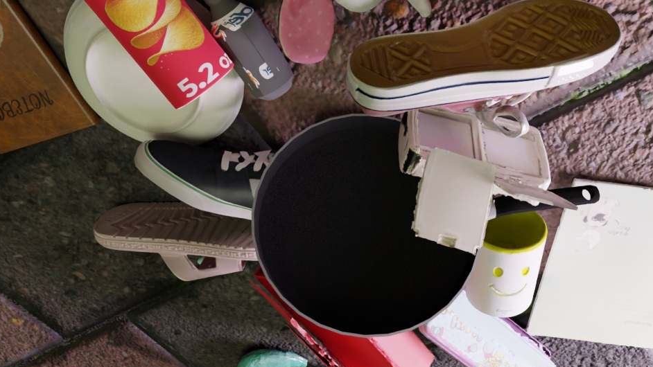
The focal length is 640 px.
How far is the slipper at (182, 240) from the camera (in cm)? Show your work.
Edges: (97, 219), (255, 260)
True size across the line of sight ≈ 19.0 cm
Size in pixels = sqrt((255 - 97)^2 + (260 - 219)^2) = 163 px
Depth = focal length * true size / size in pixels = 640 * 19.0 / 163 = 74.6 cm
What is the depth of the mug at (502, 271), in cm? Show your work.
Edges: (523, 212), (498, 317)
True size across the line of sight ≈ 12.3 cm
Size in pixels = sqrt((523 - 498)^2 + (317 - 212)^2) = 108 px
Depth = focal length * true size / size in pixels = 640 * 12.3 / 108 = 72.9 cm
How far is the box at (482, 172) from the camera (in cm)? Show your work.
Edges: (415, 206), (576, 207)
True size across the line of sight ≈ 14.4 cm
Size in pixels = sqrt((576 - 415)^2 + (207 - 206)^2) = 161 px
Depth = focal length * true size / size in pixels = 640 * 14.4 / 161 = 57.2 cm
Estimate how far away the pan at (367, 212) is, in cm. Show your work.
Edges: (301, 132), (413, 330)
True size across the line of sight ≈ 23.0 cm
Size in pixels = sqrt((413 - 301)^2 + (330 - 132)^2) = 227 px
Depth = focal length * true size / size in pixels = 640 * 23.0 / 227 = 64.8 cm
